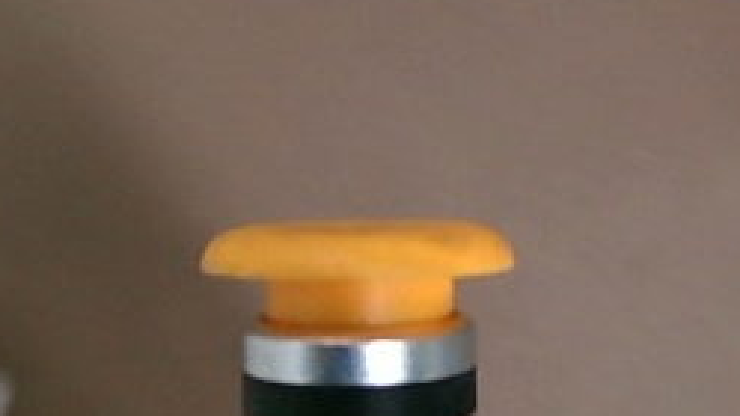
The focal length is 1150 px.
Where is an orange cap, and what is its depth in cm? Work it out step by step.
Location: (358, 254)
Edge pixels: (358, 221), (358, 331)
Size in the image = 331 - 221 = 110 px
Real size: about 1.3 cm
Distance = focal length * real size / size in the image = 1150 * 1.3 / 110 = 13.6 cm
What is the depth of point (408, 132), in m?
0.428
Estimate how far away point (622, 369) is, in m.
0.429
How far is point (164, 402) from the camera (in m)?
0.416
